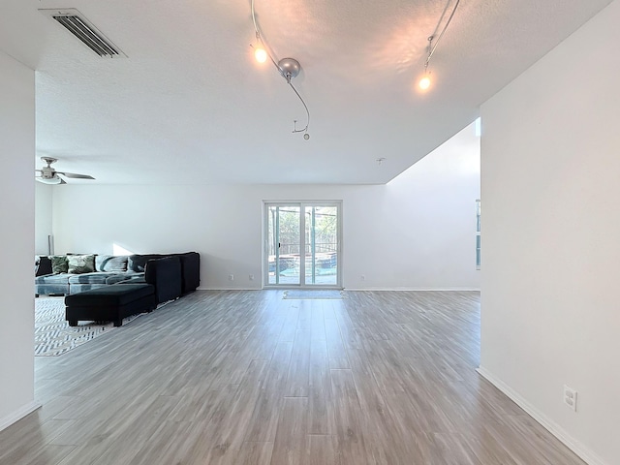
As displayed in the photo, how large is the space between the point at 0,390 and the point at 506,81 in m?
4.19

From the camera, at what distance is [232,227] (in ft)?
22.9

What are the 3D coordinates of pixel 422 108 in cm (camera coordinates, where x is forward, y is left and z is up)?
(272, -104, 114)

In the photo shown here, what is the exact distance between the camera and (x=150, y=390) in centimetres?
244

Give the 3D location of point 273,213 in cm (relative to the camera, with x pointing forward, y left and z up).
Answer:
(711, 88, 46)

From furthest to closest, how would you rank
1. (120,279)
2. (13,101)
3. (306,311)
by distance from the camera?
1. (120,279)
2. (306,311)
3. (13,101)

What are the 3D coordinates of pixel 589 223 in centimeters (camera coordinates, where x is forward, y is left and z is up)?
(168, -159, 5)

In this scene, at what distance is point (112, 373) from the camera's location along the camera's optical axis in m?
2.76

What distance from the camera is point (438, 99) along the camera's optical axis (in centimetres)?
252

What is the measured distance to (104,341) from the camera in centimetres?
360

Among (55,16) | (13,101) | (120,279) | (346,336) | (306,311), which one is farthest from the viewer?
(120,279)

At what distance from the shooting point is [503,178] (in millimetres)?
2418

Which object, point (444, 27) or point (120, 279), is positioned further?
point (120, 279)

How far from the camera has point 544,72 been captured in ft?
6.48

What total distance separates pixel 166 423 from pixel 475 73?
3.30 meters

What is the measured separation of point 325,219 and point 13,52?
18.6 feet

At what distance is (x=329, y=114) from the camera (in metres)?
2.88

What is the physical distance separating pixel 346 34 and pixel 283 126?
5.14 ft

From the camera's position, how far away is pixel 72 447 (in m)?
1.79

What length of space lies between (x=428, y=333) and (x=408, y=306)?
1.45 metres

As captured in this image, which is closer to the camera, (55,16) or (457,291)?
(55,16)

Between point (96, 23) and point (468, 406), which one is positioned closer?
point (96, 23)

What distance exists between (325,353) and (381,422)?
4.06ft
